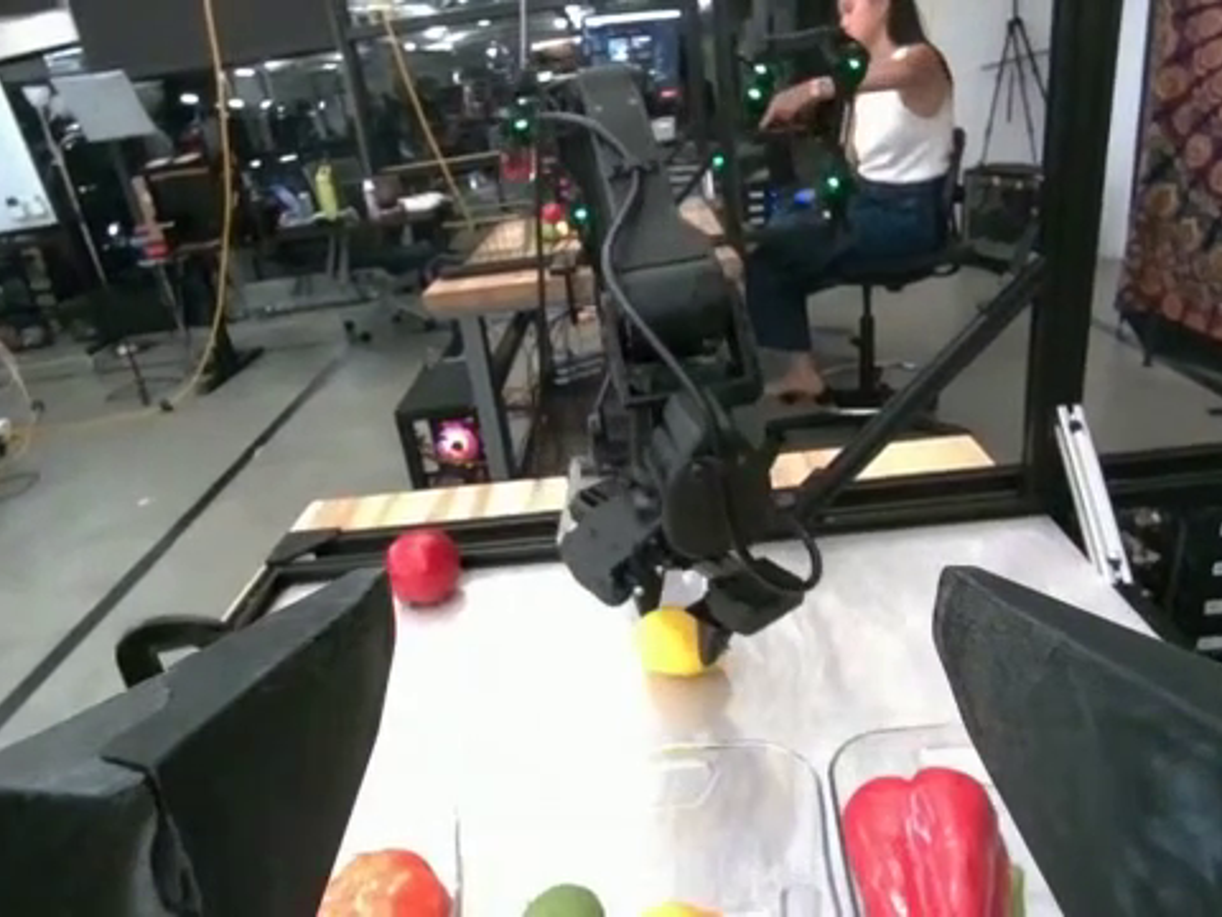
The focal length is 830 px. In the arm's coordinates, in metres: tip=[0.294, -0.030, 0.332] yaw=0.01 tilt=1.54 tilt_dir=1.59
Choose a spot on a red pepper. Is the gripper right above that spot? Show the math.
Red pepper: pixel (927, 862)
Spot straight below the gripper: below the picture
Offset right in the picture: about 0.104 m
Offset up in the picture: about 0.157 m
Picture right, in the arm's axes = (cos(yaw), sin(yaw)) = (cos(0.01), sin(0.01)) = (1.000, 0.010)
Picture up, in the arm's axes = (-sin(yaw), cos(yaw)) = (-0.010, 1.000)
Move = offset right * picture right + offset up * picture up = 0.104 * (1.000, 0.010) + 0.157 * (-0.010, 1.000) = (0.102, 0.158) m
Target = tip + move = (0.294, -0.030) + (0.102, 0.158) = (0.396, 0.128) m
Length of the move = sqrt(0.102^2 + 0.158^2) = 0.188 m
Lined up (within 0.02 m)? 0.188 >= 0.02, so no
